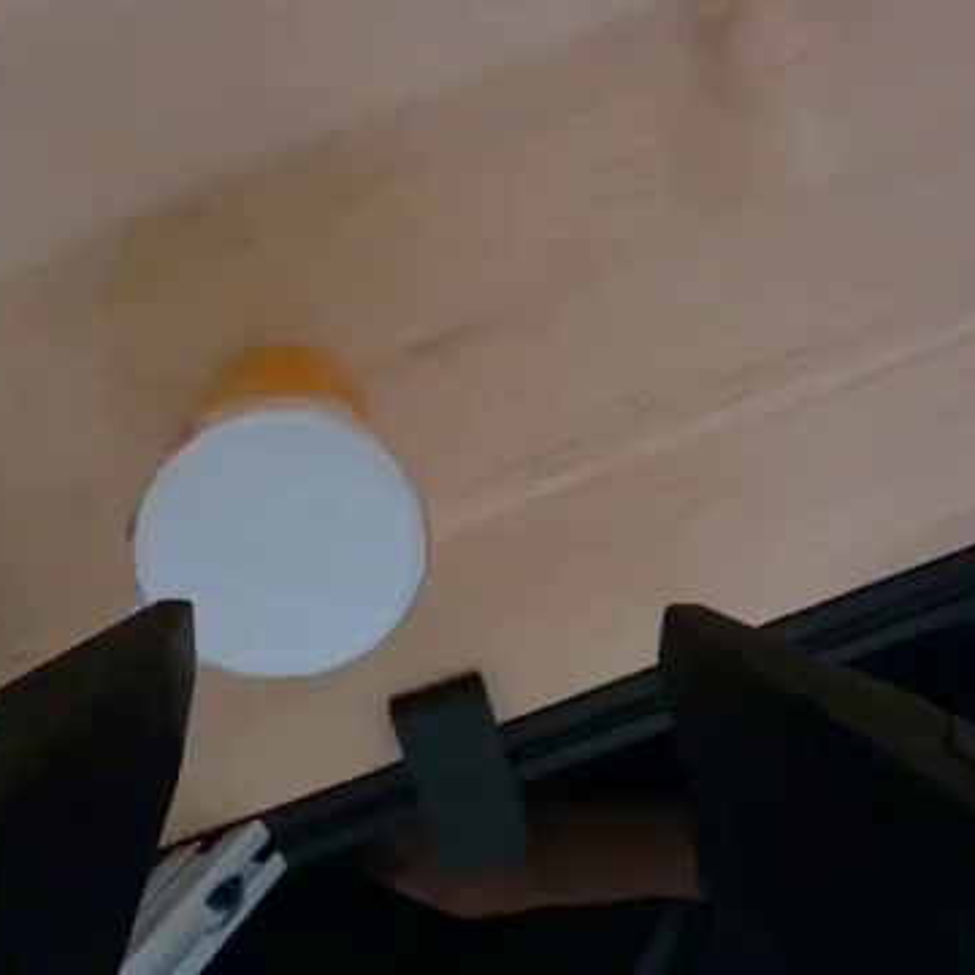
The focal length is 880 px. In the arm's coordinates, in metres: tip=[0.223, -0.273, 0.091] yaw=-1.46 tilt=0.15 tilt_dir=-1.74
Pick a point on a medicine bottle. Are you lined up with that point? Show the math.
Medicine bottle: at (280, 537)
Spot straight below the gripper: (402, 561)
Offset right in the picture ≈ -0.019 m
Offset up in the picture ≈ 0.004 m
Picture right, in the arm's axes = (cos(yaw), sin(yaw)) = (cos(-1.46), sin(-1.46)) = (0.111, -0.994)
Picture up, in the arm's axes = (-sin(yaw), cos(yaw)) = (0.994, 0.111)
Move = offset right × picture right + offset up × picture up = -0.019 × (0.111, -0.994) + 0.004 × (0.994, 0.111) = (0.002, 0.019) m
Goal = tip + move = (0.223, -0.273) + (0.002, 0.019) = (0.225, -0.254) m
Length of the move = √(0.002² + 0.019²) = 0.019 m
Lined up (within 0.02 m)? 0.019 < 0.02, so yes
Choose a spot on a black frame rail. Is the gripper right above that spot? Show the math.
Black frame rail: at (895, 610)
Spot straight below the gripper: (402, 561)
Offset right in the picture ≈ 0.144 m
Offset up in the picture ≈ -0.056 m
Picture right, in the arm's axes = (cos(yaw), sin(yaw)) = (cos(-1.46), sin(-1.46)) = (0.111, -0.994)
Picture up, in the arm's axes = (-sin(yaw), cos(yaw)) = (0.994, 0.111)
Move = offset right × picture right + offset up × picture up = 0.144 × (0.111, -0.994) + (-0.056) × (0.994, 0.111) = (-0.040, -0.149) m
Goal = tip + move = (0.223, -0.273) + (-0.040, -0.149) = (0.183, -0.422) m
Length of the move = √((-0.040)² + (-0.149)²) = 0.154 m
Lined up (within 0.02 m)? 0.154 ≥ 0.02, so no
